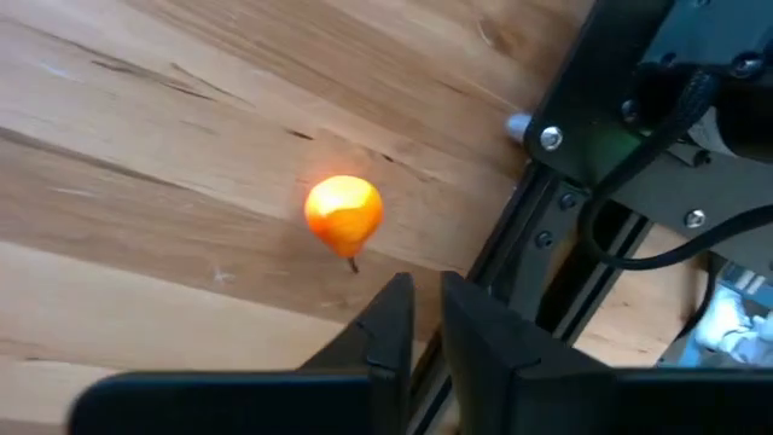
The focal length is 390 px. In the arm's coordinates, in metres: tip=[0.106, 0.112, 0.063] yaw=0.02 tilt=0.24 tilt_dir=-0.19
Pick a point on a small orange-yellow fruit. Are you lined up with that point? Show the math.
Small orange-yellow fruit: at (344, 207)
Where the gripper would land: (379, 192)
Gap right in the image ≈ -0.018 m
Gap up in the image ≈ 0.003 m
Image right, in the arm's axes = (cos(yaw), sin(yaw)) = (cos(0.02), sin(0.02)) = (1.000, 0.020)
Image up, in the arm's axes = (-sin(yaw), cos(yaw)) = (-0.020, 1.000)
Move = gap right · image right + gap up · image up = -0.018 · (1.000, 0.020) + 0.003 · (-0.020, 1.000) = (-0.018, 0.003) m
Target = tip + move = (0.106, 0.112) + (-0.018, 0.003) = (0.088, 0.115) m
Distance to move = √((-0.018)² + 0.003²) = 0.018 m
Lined up (within 0.02 m)? 0.018 < 0.02, so yes
